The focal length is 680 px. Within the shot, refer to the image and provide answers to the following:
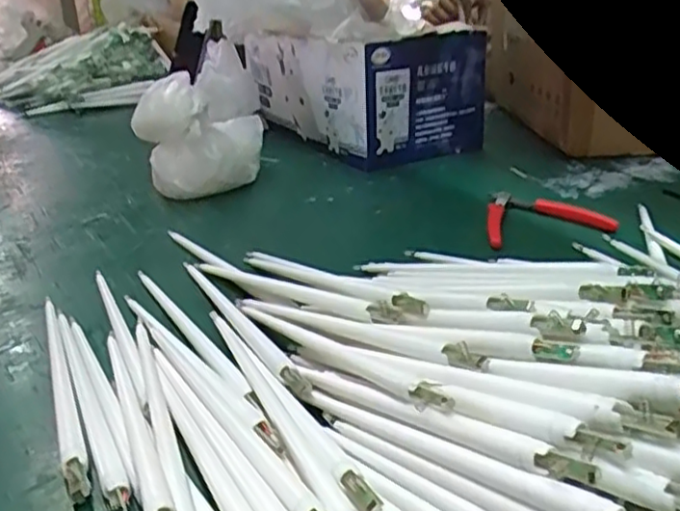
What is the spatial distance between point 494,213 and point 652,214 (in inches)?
5.26

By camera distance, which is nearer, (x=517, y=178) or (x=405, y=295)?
(x=405, y=295)

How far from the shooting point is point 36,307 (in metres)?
0.464

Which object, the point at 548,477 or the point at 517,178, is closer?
the point at 548,477

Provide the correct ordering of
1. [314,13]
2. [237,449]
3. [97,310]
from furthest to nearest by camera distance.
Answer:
[314,13]
[97,310]
[237,449]

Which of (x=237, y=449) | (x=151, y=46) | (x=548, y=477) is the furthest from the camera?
(x=151, y=46)

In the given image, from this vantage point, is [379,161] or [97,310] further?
[379,161]

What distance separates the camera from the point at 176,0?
1.216 meters

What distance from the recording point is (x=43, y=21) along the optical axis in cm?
157.1

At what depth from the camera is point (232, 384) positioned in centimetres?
35.7

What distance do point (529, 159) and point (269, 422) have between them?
1.793 feet

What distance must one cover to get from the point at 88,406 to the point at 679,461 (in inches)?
10.60

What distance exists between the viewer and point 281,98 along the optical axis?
0.839 meters

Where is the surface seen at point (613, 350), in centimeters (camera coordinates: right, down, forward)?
(11.1, 3.8, 27.7)

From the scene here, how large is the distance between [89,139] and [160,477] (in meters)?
0.725

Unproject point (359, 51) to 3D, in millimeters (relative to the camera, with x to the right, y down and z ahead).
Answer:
(20, -205, 686)

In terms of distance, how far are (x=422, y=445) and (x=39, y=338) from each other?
26.4cm

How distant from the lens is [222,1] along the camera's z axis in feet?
2.588

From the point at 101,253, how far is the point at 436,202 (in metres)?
0.306

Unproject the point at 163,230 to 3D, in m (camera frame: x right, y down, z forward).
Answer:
(-0.150, -0.021, 0.580)

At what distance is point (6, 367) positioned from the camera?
1.296 feet

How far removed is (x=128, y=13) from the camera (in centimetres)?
132.5

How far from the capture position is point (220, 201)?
0.663m
